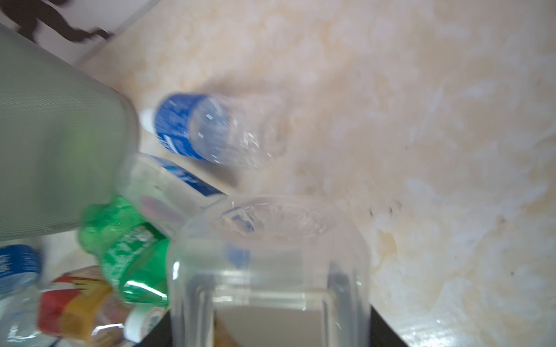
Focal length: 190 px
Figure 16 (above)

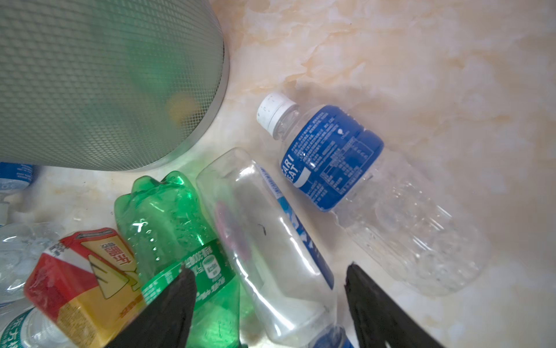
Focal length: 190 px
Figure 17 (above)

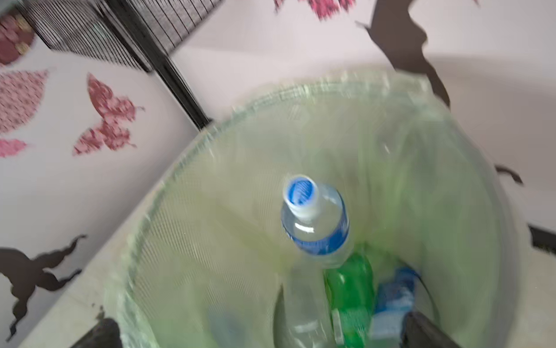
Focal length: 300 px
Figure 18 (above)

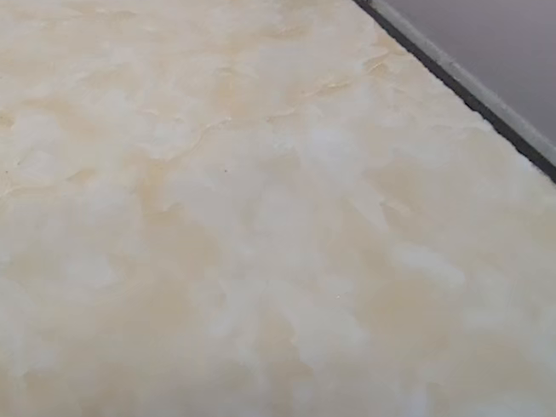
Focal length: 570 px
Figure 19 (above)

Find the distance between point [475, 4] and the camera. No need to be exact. 0.41m, roughly.
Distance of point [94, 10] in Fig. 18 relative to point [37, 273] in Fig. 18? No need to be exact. Somewhere around 0.55m.
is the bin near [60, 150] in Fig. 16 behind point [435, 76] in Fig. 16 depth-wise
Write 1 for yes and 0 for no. 1
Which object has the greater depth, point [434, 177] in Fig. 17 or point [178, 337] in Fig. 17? Point [434, 177] in Fig. 17 sits farther back.
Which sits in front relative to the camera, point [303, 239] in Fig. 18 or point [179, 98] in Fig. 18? Point [303, 239] in Fig. 18 is the nearer one.
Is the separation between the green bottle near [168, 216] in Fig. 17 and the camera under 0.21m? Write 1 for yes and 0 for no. 1
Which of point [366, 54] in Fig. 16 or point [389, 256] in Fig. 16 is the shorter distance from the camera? That's point [389, 256] in Fig. 16.
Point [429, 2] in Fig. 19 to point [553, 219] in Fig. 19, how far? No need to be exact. Best guess: 0.21m.
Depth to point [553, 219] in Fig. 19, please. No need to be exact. I'd estimate 0.28m.
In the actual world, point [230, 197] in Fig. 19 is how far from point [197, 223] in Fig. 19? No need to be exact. About 0.02m apart.
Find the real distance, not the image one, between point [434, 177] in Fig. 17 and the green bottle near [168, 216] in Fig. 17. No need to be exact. My estimate is 0.22m.
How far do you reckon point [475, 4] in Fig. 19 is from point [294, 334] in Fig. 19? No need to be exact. About 0.28m.
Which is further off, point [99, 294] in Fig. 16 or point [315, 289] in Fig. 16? That's point [99, 294] in Fig. 16.
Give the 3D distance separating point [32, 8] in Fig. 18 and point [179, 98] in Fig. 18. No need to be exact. Roughly 0.34m in a straight line.
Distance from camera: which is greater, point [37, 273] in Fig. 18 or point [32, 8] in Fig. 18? Point [37, 273] in Fig. 18.
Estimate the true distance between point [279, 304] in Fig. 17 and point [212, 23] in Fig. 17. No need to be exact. Just about 0.22m.
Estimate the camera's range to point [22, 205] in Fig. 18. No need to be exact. Somewhere near 0.59m.
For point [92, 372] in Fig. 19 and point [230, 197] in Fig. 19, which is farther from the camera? The farther one is point [230, 197] in Fig. 19.
